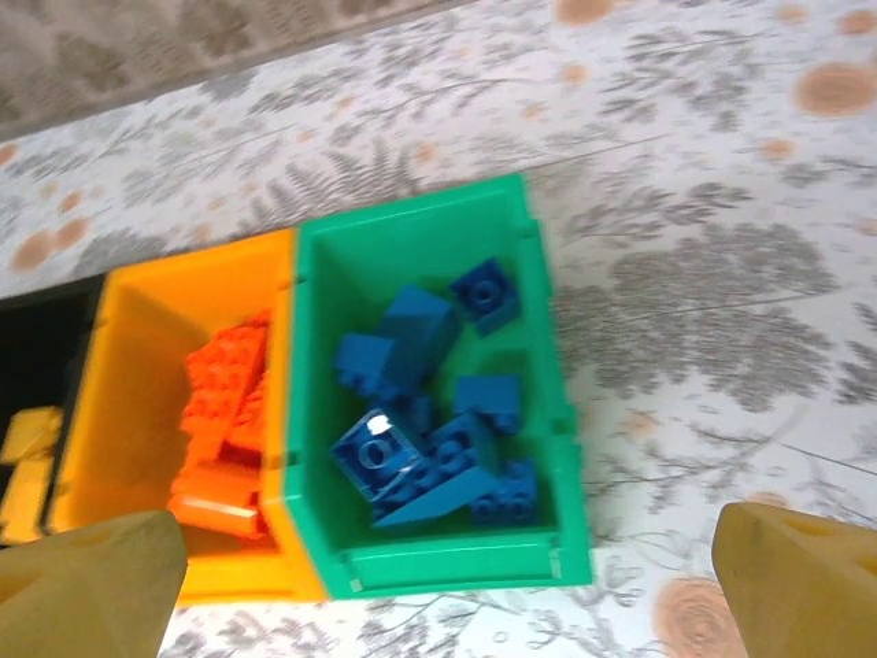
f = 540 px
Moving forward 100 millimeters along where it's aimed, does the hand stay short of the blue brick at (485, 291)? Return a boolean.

True

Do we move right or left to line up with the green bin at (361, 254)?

Left.

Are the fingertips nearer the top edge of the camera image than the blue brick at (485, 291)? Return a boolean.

False.

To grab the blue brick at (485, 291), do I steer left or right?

Right.

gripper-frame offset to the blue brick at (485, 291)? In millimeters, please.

Right by 25 millimeters, down by 36 millimeters, forward by 211 millimeters.

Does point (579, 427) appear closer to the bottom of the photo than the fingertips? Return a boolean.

False.

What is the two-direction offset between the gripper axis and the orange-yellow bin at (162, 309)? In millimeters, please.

Left by 170 millimeters, down by 55 millimeters.

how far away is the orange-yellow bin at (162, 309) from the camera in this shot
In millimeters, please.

324 millimeters.

